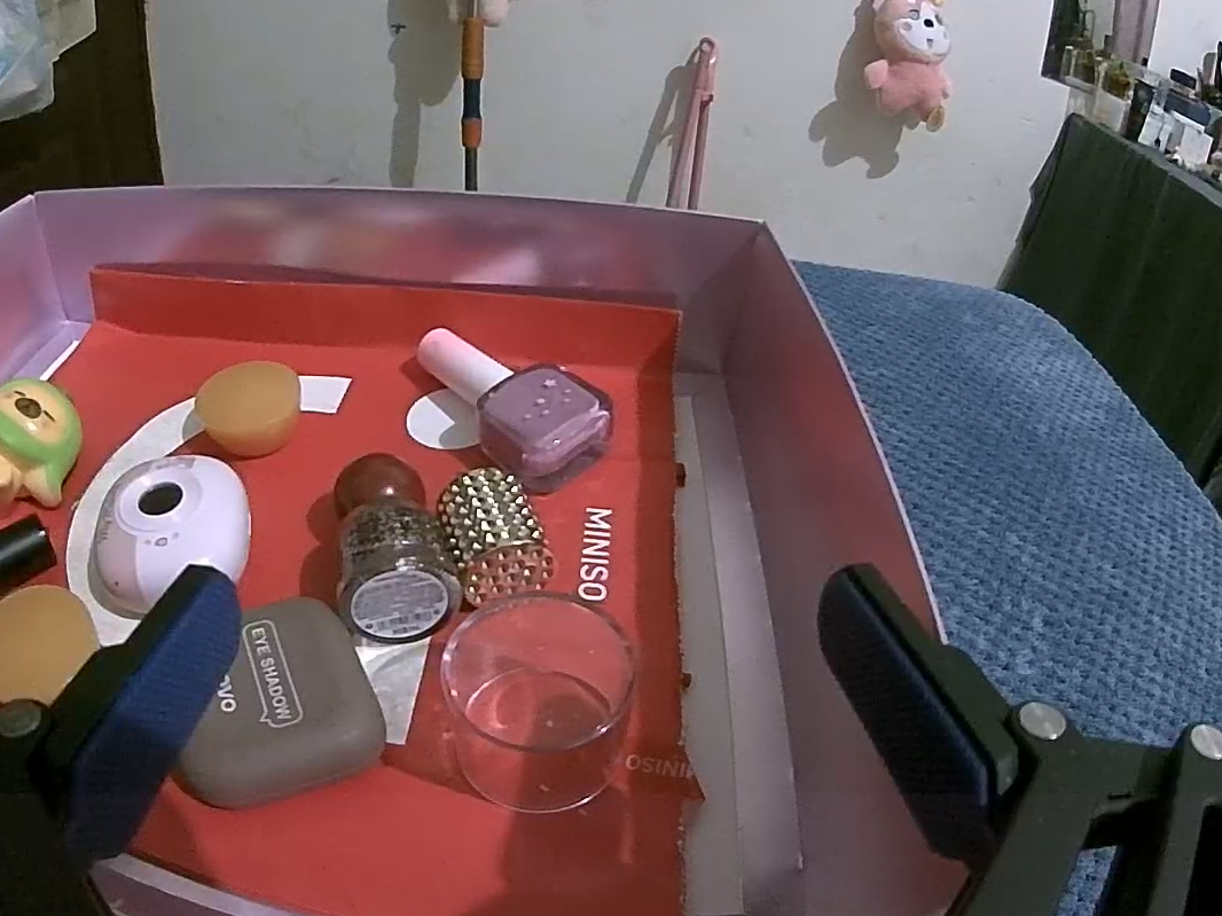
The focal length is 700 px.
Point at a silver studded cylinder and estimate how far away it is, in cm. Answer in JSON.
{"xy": [502, 554], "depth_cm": 16.8}
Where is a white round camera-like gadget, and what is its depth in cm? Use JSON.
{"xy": [178, 513], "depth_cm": 16.8}
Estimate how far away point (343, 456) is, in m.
0.228
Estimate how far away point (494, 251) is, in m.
0.252
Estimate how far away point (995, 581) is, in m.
0.186
